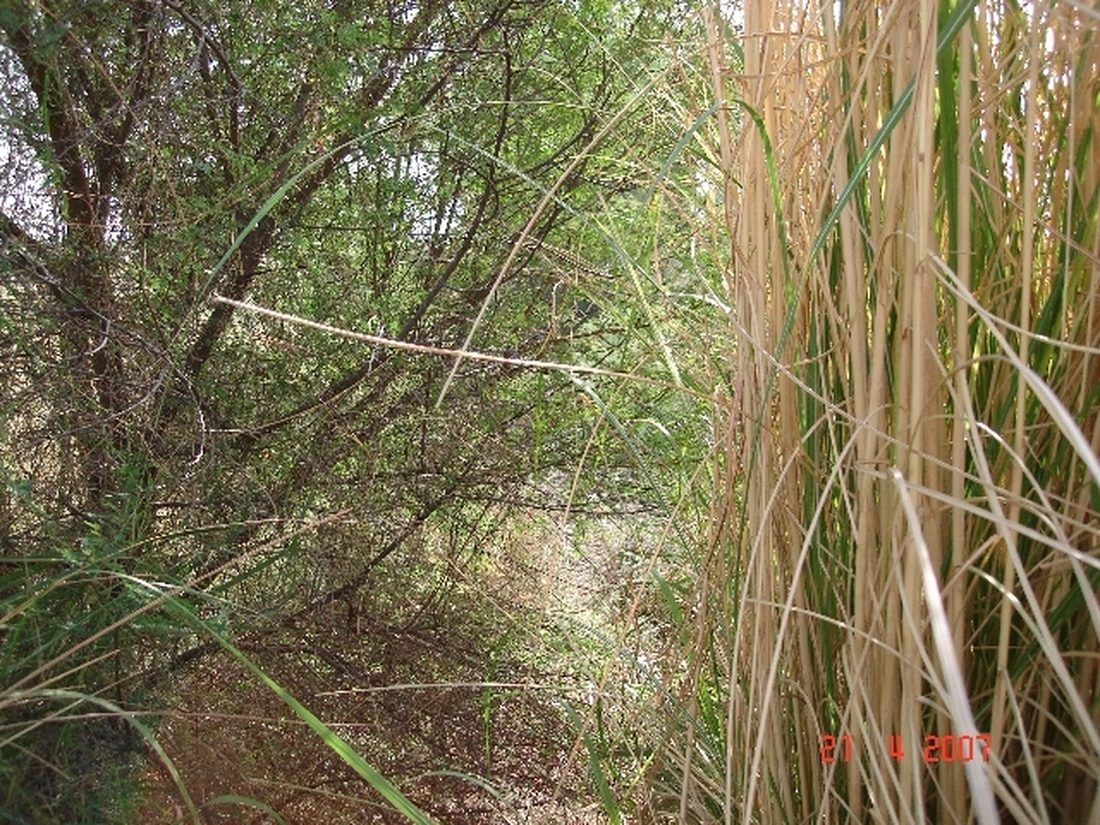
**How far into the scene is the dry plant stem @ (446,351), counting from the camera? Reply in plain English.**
The dry plant stem @ (446,351) sits 8 feet from the camera.

